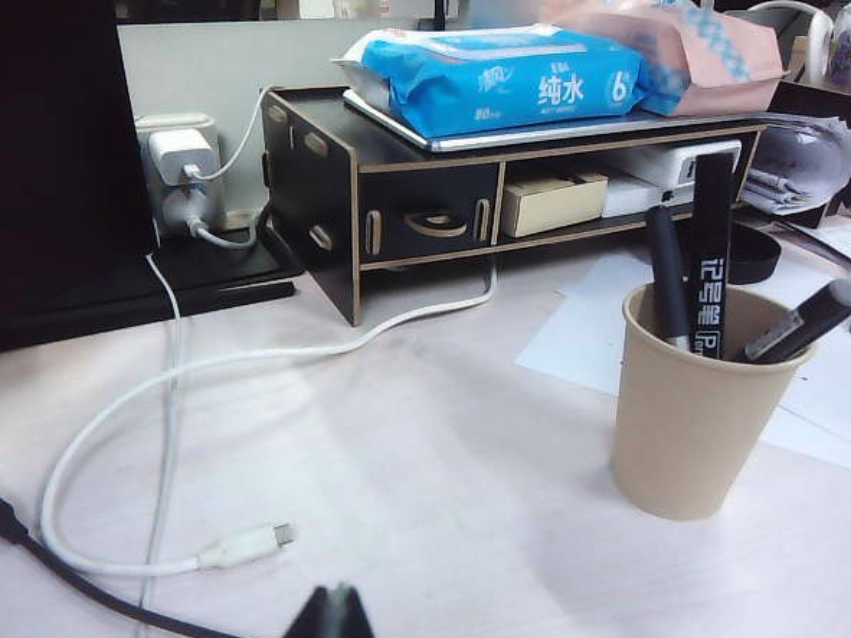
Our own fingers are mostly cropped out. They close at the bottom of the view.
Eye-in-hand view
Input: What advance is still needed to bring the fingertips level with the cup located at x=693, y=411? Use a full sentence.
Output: Projected onto the approach axis, the distance from the fingertips to the cup located at x=693, y=411 comes to 15.8 centimeters.
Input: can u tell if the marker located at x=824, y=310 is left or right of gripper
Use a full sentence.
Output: For alignment with the marker located at x=824, y=310, the direction of travel is right.
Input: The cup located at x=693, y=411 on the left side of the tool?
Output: no
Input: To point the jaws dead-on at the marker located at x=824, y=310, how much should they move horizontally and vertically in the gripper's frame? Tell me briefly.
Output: Move 15.5 centimeters right and 2.0 centimeters down.
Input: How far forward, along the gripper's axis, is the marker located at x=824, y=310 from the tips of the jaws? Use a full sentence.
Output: Measured along the approach axis, the fingertips are short of the marker located at x=824, y=310 by 14.4 centimeters.
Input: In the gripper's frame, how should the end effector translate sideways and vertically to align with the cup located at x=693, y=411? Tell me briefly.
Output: Go 12.6 centimeters right and 7.3 centimeters down.
